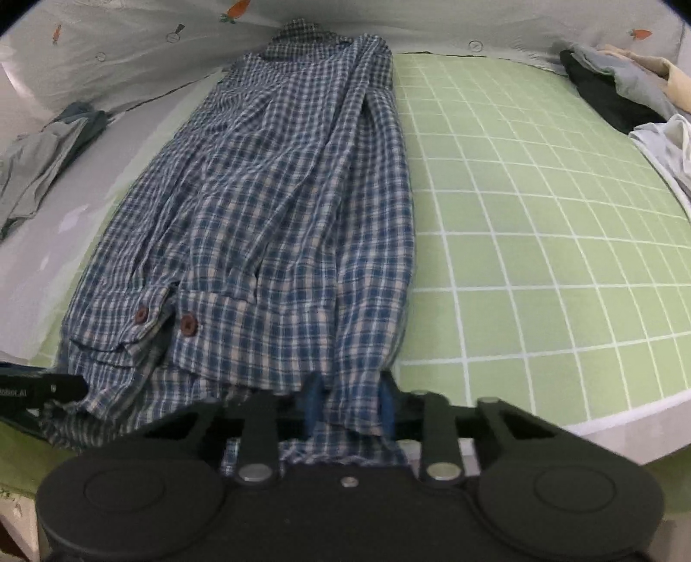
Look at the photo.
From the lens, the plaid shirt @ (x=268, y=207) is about 20 cm away.
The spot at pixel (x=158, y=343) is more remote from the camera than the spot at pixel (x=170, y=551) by 13 cm.
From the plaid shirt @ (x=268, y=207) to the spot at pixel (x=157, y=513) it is 19 cm.
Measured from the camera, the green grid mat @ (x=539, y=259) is 19 cm away.
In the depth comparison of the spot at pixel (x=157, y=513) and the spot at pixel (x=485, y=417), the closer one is the spot at pixel (x=157, y=513).
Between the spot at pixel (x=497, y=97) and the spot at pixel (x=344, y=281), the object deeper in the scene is the spot at pixel (x=497, y=97).
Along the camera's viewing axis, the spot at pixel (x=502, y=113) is 30 cm out.
